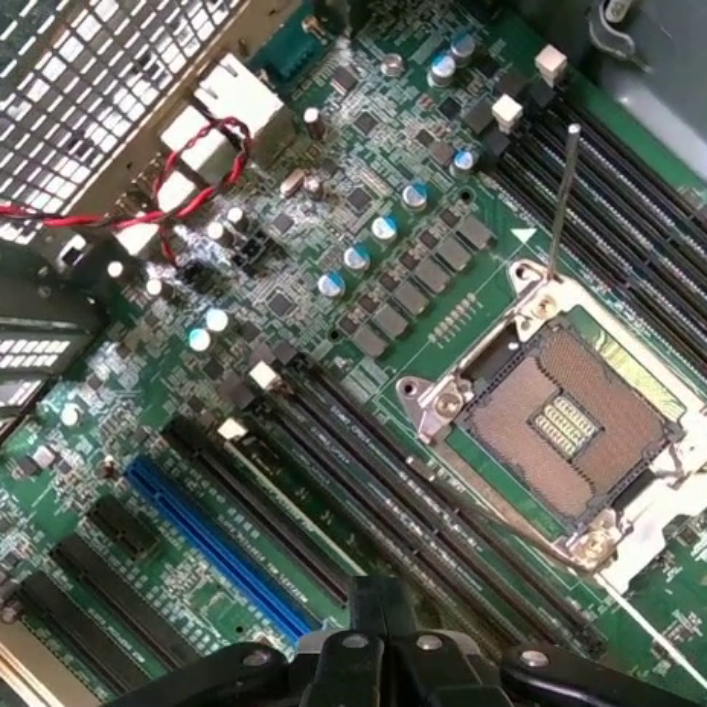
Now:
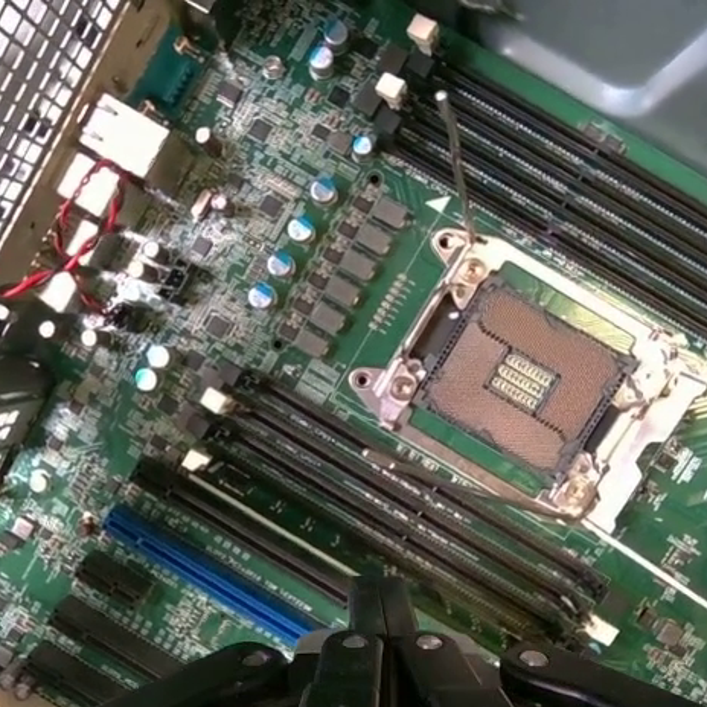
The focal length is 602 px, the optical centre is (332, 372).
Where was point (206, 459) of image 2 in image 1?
[242, 430]
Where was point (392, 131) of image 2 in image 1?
[498, 153]
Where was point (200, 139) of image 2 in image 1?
[307, 118]
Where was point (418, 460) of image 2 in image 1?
[445, 479]
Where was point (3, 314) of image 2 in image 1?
[79, 245]
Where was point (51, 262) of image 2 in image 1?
[134, 205]
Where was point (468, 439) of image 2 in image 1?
[499, 470]
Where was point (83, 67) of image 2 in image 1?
[216, 23]
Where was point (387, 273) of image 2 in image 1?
[458, 290]
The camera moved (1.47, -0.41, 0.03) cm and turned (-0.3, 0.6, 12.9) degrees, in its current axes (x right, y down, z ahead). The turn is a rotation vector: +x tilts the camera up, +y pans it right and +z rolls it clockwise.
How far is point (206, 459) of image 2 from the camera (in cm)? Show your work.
Match in image 1: (242, 430)
Lens distortion: small
With the camera's turn undone = (242, 430) rotated by (0.3, -0.6, -12.9) degrees = (251, 446)
Disparity in x = 251 - 206 = 45 px
Pixels from centre = 251 - 332 = -81 px
Depth = (focal length * move right - pixels from centre * move ahead) / disparity = (602 * 1.47 - (-81) * 0.03) / 45 = (884.94 - (-2.43)) / 45 = 887.37 / 45 = 19.7 cm
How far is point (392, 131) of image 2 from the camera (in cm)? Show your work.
Match in image 1: (498, 153)
Lens distortion: small
With the camera's turn undone = (498, 153) rotated by (0.3, -0.6, -12.9) degrees = (438, 119)
Disparity in x = 438 - 392 = 46 px
Pixels from centre = 438 - 332 = 106 px
Depth = (focal length * move right - pixels from centre * move ahead) / disparity = (602 * 1.47 - 106 * 0.03) / 46 = (884.94 - 3.18) / 46 = 881.76 / 46 = 19.2 cm
